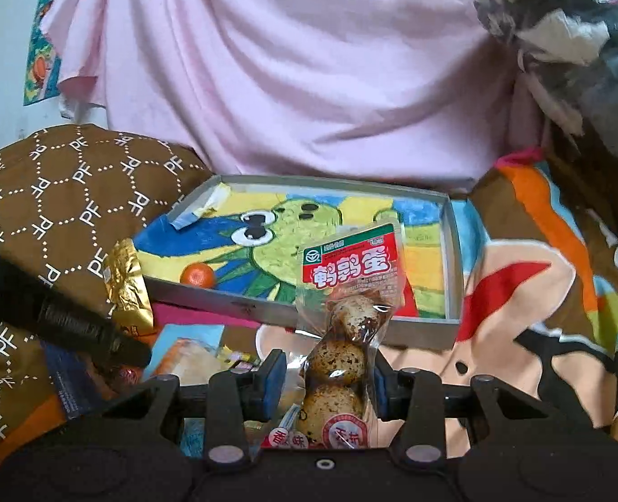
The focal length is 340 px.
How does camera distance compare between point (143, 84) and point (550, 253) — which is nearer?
point (550, 253)

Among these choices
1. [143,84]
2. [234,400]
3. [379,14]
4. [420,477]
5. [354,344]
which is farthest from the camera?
[143,84]

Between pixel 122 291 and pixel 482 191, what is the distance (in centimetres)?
47.1

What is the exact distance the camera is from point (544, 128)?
45.4 centimetres

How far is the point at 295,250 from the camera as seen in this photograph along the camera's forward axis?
390mm

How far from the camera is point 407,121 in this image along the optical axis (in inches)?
20.08

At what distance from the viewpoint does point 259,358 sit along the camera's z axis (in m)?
0.278

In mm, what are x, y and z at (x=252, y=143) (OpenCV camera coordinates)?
(-91, -174, 520)

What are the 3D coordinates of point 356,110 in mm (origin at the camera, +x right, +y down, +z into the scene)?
(72, -222, 494)

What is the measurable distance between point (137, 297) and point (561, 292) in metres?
0.403

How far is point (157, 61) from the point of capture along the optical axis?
47.6cm

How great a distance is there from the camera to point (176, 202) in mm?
460

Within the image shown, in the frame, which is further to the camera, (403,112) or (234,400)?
(403,112)

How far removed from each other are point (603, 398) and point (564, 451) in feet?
0.640

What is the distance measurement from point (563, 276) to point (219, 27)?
63.6 centimetres

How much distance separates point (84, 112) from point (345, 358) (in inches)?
31.14

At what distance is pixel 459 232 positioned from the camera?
39.3 cm

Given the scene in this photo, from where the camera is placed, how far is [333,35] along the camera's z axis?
48.9 centimetres

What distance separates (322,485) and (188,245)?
40.1cm

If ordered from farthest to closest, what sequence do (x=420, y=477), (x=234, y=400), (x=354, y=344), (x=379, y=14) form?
1. (x=379, y=14)
2. (x=354, y=344)
3. (x=234, y=400)
4. (x=420, y=477)

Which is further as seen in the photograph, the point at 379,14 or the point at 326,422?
the point at 379,14

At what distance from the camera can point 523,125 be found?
0.472 m

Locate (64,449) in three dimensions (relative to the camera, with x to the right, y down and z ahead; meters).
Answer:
(-0.050, 0.038, 0.045)
